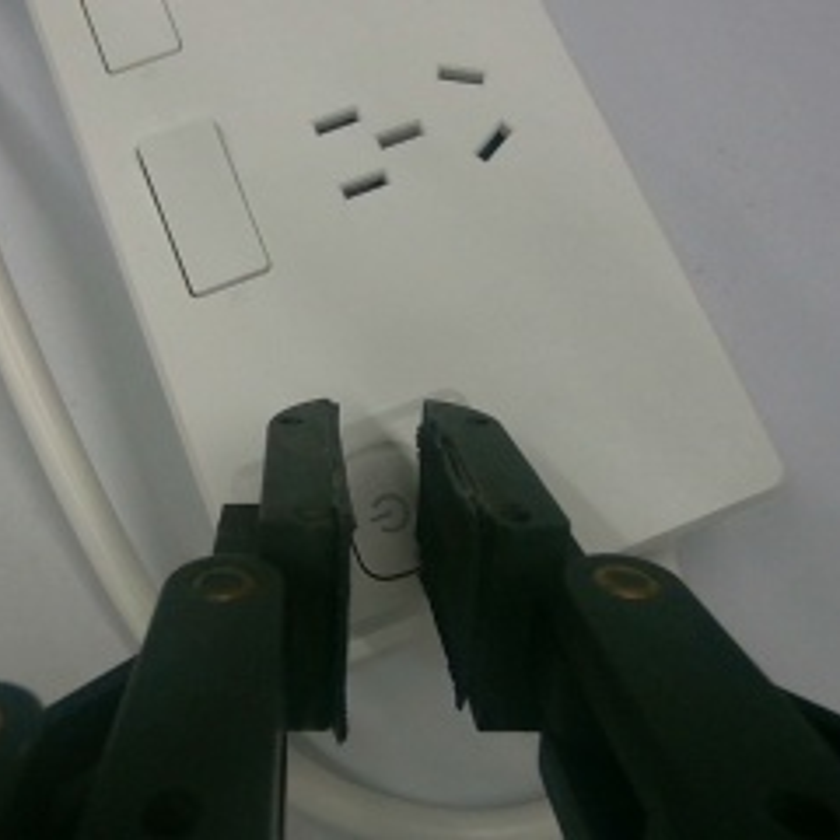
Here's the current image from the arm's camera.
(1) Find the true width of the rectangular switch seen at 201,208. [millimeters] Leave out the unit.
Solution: 14
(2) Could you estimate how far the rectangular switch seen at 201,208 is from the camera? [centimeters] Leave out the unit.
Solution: 12.5
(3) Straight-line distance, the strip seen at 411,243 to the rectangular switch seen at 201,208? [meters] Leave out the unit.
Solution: 0.035
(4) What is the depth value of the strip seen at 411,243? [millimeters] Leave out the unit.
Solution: 124
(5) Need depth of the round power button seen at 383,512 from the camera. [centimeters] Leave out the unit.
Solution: 9.5
